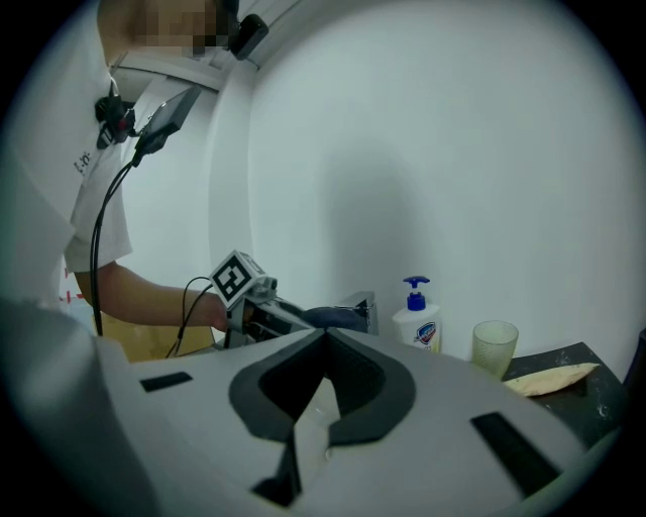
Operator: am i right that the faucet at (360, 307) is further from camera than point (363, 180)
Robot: no
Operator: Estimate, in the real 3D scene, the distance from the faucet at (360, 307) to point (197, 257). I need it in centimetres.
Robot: 88.0
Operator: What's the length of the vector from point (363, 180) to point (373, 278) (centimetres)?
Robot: 25.0
